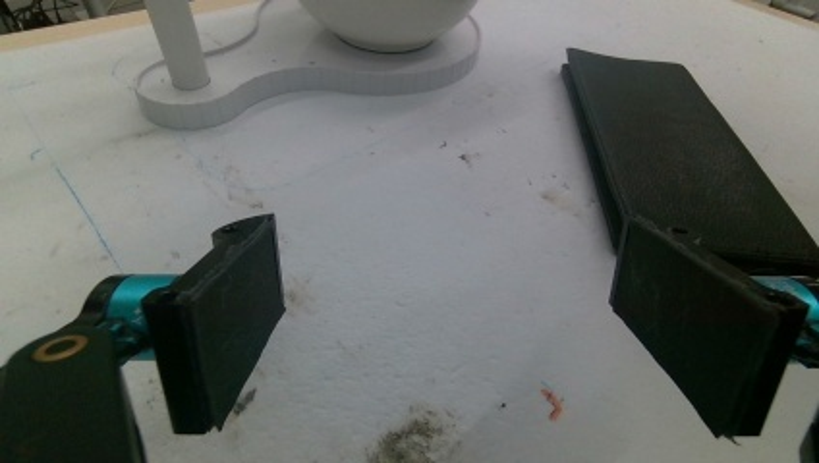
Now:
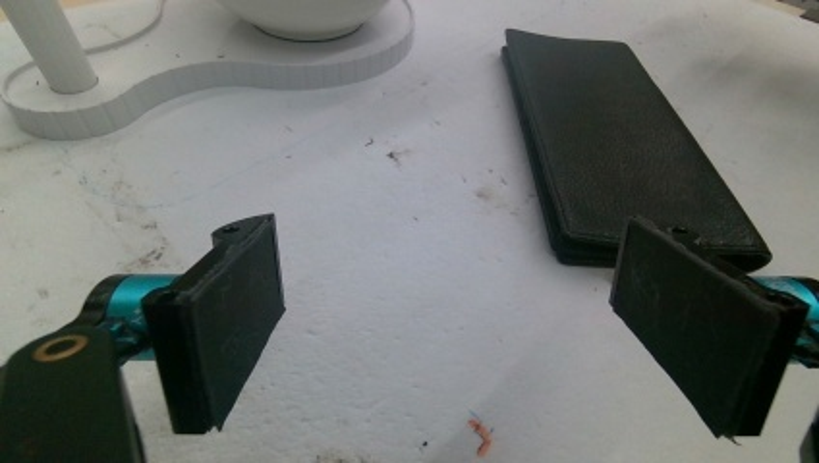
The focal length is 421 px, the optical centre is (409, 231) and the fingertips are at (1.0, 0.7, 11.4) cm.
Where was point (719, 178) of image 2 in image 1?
[777, 193]
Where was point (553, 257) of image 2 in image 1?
[614, 256]
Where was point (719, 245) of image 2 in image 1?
[775, 253]
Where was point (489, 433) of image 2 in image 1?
[560, 401]
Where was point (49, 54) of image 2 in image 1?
[175, 54]
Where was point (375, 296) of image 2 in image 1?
[454, 278]
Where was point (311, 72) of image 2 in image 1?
[389, 80]
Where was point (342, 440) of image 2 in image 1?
[431, 396]
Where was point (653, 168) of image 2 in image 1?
[711, 181]
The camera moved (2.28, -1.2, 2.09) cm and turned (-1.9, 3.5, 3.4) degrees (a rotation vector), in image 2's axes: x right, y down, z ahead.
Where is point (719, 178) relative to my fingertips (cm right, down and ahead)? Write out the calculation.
Match in image 1: (777, 193)
Lens distortion: small
With the camera's turn undone = (777, 193) rotated by (1.9, -3.5, -3.4) degrees = (732, 161)
Parallax in y = 161 - 178 = -17 px
Pixels from centre = 161 - 231 = -70 px
Depth = (focal length * move down - pixels from centre * move ahead) / parallax = (421 * (-1.2) - (-70) * 2.09) / (-17) = (-505.2 - (-146.3)) / (-17) = -358.9 / (-17) = 21.1 cm
Right of the camera ~ 15.7 cm
Down from the camera ~ -2.7 cm
From the fingertips = (right, down, depth) - fingertips = (15.7, -2.7, 21.1) - (1.0, 0.7, 11.4) = (14.7, -3.4, 9.7) cm
Between the fingers? no
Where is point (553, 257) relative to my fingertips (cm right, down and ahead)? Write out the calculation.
Match in image 1: (614, 256)
Lens distortion: small
With the camera's turn undone = (614, 256) rotated by (1.9, -3.5, -3.4) degrees = (584, 230)
Parallax in x = 584 - 553 = 31 px
Pixels from centre = 584 - 409 = 175 px
Depth = (focal length * move right - pixels from centre * move ahead) / parallax = (421 * 2.28 - 175 * 2.09) / 31 = (959.88 - 365.75) / 31 = 594.13 / 31 = 19.2 cm
Right of the camera = (x - centre x) * depth / focal length = (553 - 409) * 19.2 / 421 = 6.6 cm
Down from the camera = (y - centre y) * depth / focal length = (257 - 231) * 19.2 / 421 = 1.2 cm
From the fingertips = (right, down, depth) - fingertips = (6.6, 1.2, 19.2) - (1.0, 0.7, 11.4) = (5.6, 0.5, 7.8) cm
Between the fingers? no
